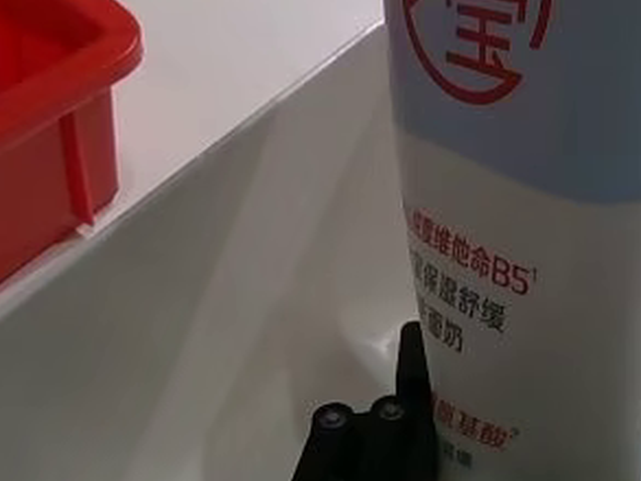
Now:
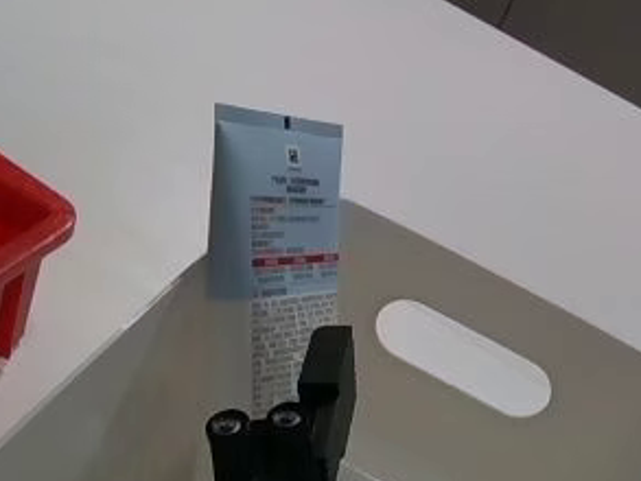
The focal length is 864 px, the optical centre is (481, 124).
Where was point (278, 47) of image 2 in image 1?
out of view
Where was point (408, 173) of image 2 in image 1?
out of view
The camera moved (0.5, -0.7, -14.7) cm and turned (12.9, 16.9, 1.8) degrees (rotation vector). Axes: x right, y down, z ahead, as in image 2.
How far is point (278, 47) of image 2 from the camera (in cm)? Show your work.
In image 1: out of view, so can't triangulate
Depth ≈ 72.0 cm
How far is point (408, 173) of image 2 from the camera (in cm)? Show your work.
In image 1: out of view, so can't triangulate
Depth ≈ 65.7 cm
